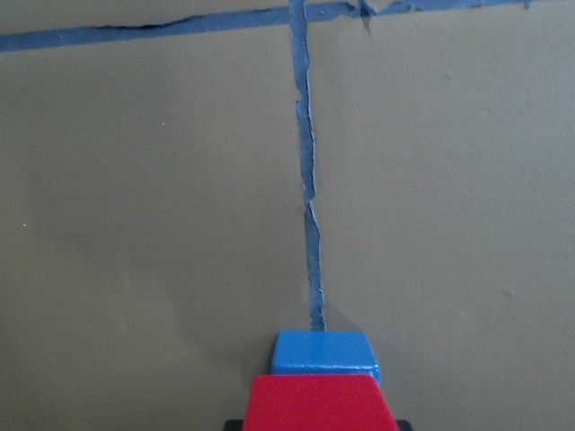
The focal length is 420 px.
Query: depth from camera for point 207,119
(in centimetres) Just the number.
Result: 23.6
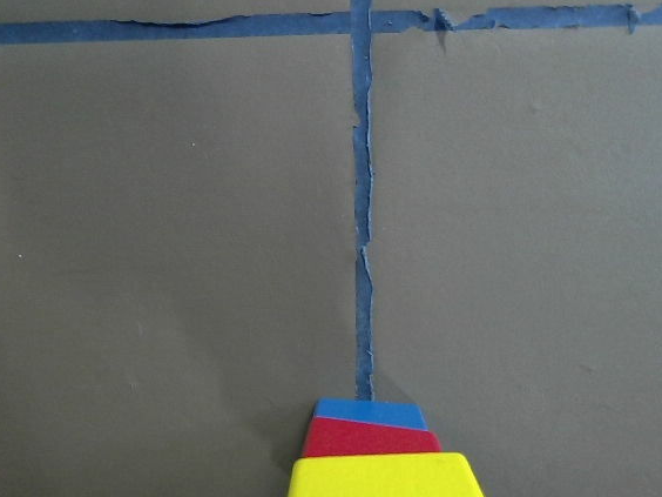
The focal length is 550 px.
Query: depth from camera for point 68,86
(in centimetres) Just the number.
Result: 26.5
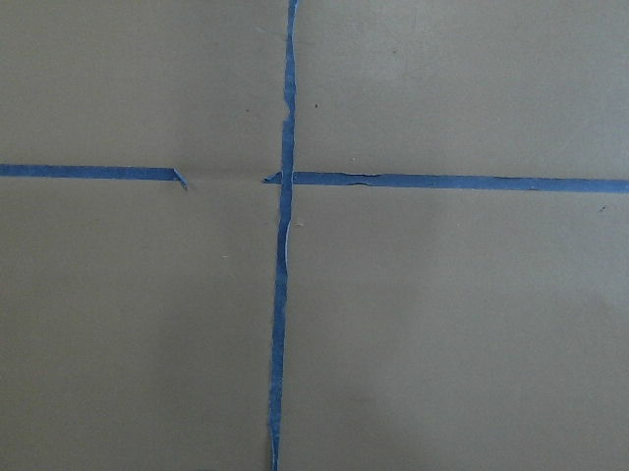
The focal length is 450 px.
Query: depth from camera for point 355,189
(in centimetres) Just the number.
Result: 35.7
